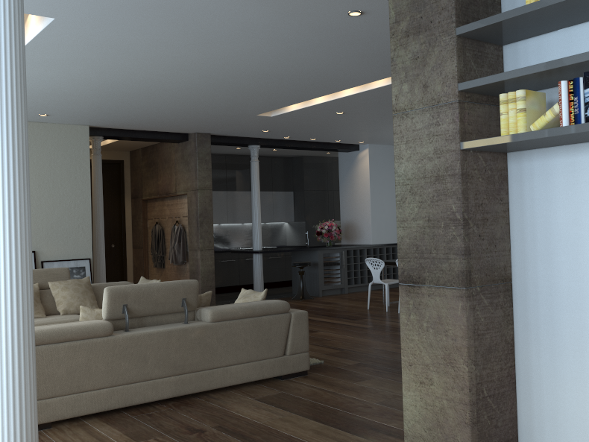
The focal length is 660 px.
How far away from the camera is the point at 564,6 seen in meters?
3.04

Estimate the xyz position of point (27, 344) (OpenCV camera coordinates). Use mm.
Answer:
(-1117, 519, 2849)

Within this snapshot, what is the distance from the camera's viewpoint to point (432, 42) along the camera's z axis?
3.63 meters

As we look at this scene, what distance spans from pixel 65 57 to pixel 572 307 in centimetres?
497

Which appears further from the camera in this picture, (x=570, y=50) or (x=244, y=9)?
(x=244, y=9)

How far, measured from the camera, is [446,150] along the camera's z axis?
11.7 feet

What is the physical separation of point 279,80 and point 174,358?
11.3 feet

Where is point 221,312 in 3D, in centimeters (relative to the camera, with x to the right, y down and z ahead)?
(-60, 76, 555)

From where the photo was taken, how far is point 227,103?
871 cm

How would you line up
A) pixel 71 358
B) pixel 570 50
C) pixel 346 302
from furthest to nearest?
pixel 346 302
pixel 71 358
pixel 570 50

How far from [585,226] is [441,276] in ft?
2.60

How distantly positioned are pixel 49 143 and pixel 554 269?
818 centimetres

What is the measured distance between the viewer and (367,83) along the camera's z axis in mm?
7620

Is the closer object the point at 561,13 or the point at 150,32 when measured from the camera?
the point at 561,13

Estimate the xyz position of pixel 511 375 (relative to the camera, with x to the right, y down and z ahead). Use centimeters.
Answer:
(123, 87, 368)

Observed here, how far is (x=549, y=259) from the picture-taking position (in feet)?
11.5

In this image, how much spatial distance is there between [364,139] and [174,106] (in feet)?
15.9

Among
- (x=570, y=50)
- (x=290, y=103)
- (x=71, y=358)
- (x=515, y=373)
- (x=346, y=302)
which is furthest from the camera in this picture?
(x=346, y=302)

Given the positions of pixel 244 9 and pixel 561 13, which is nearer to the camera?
pixel 561 13

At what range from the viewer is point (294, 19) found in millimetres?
5199

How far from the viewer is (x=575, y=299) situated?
3.39m

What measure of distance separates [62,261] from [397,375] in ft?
19.4

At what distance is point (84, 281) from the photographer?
27.7 ft
